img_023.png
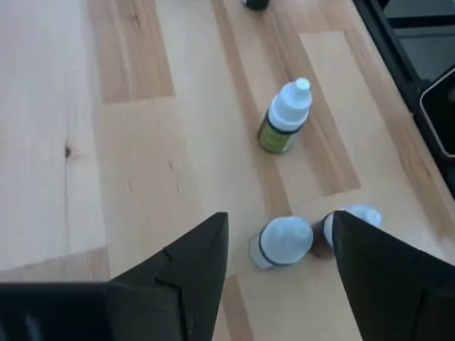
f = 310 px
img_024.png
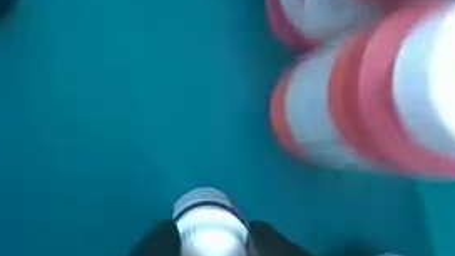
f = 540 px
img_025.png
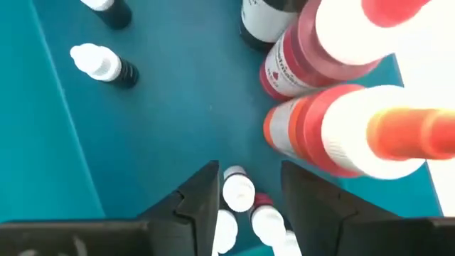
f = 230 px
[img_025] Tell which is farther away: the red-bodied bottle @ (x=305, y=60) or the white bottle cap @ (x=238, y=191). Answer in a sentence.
Of the red-bodied bottle @ (x=305, y=60) and the white bottle cap @ (x=238, y=191), the one sitting further away is the white bottle cap.
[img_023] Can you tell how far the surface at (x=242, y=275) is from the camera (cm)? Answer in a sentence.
The distance between the lens and the surface at (x=242, y=275) is 14.0 centimetres.
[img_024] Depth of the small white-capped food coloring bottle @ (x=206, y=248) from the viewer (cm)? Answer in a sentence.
The depth of the small white-capped food coloring bottle @ (x=206, y=248) is 10.5 centimetres.
